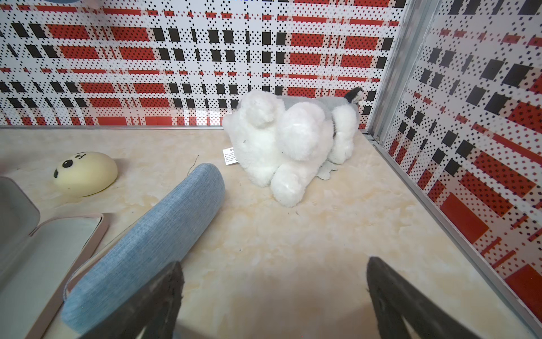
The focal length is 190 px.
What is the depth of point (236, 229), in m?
0.25
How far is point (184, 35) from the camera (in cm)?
39.0
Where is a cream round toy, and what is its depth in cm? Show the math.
Location: (85, 173)
Opposite edges: (77, 153), (93, 193)
Size in pixels = √((93 - 77)² + (193 - 153)²) = 43 px
Physical size ≈ 6.5 cm
Distance from the camera = focal length × physical size / size in pixels = 190 × 6.5 / 43 = 28.7 cm
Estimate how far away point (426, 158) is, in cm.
35.7
